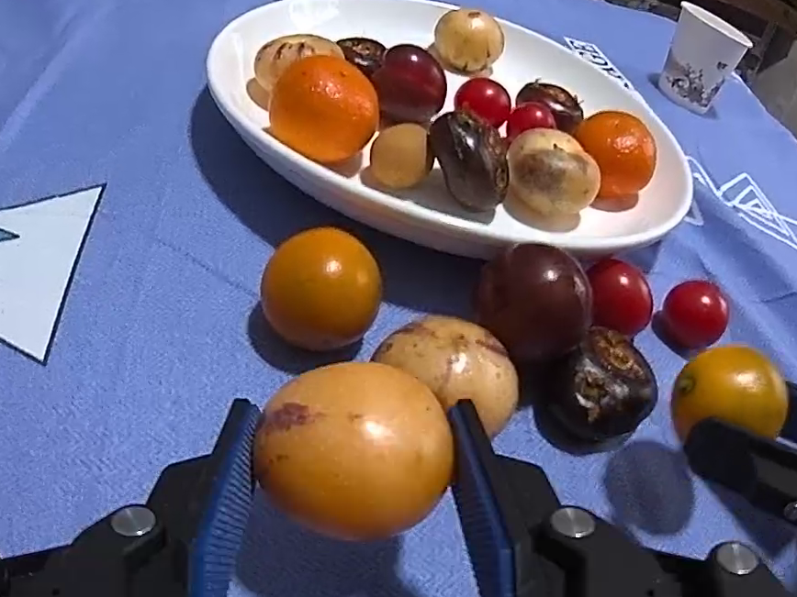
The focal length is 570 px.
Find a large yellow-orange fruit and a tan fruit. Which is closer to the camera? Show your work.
Large yellow-orange fruit: at (353, 447), depth ≈ 10.0 cm
Tan fruit: at (452, 367), depth ≈ 14.9 cm
Compare the depths: 10.0 < 14.9
Closer to the camera: large yellow-orange fruit
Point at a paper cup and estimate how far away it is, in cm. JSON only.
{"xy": [704, 60], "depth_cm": 38.4}
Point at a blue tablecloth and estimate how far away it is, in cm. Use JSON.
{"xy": [9, 113], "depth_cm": 25.6}
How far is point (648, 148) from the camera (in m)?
0.247
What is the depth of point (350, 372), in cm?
11.2
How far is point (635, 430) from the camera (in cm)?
18.2
